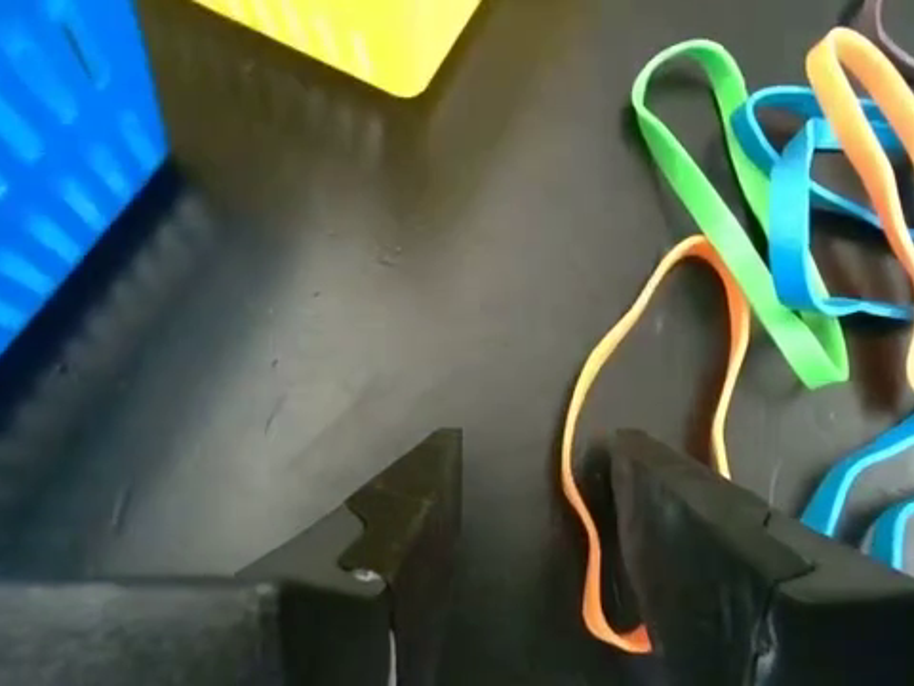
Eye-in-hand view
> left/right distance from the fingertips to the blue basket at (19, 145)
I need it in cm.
left: 7.1 centimetres
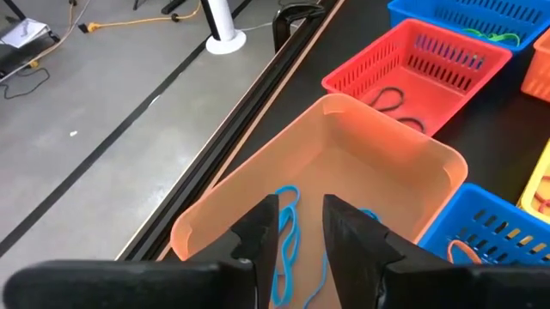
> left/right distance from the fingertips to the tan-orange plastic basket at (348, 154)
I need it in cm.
right: 6.1 centimetres
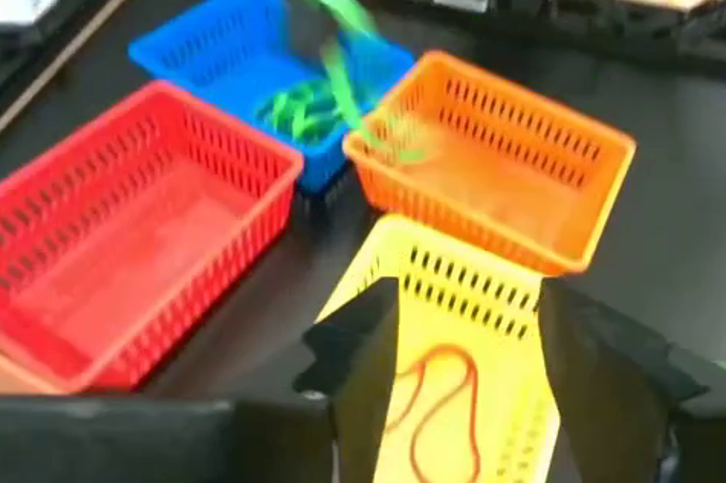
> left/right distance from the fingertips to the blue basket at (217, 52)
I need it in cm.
left: 16.9 centimetres
